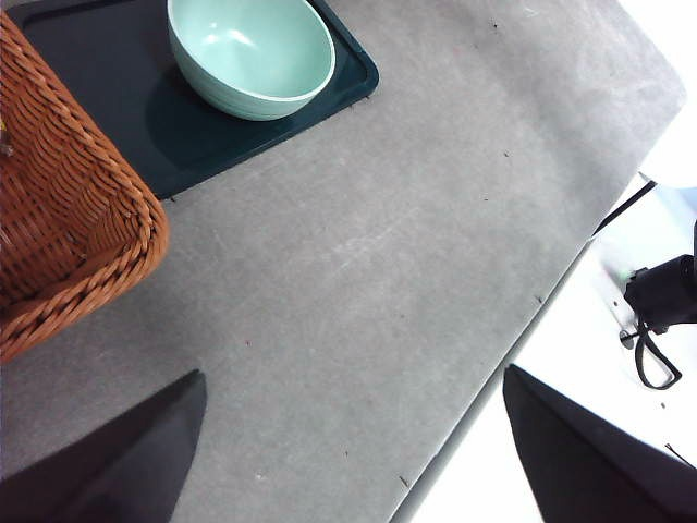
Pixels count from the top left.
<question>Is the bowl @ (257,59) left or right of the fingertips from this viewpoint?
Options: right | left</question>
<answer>left</answer>
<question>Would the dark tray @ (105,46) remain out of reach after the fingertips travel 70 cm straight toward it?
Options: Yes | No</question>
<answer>No</answer>
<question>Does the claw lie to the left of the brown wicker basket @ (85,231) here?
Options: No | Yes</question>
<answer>No</answer>
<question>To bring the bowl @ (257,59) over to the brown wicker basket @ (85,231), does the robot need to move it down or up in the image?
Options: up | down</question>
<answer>down</answer>
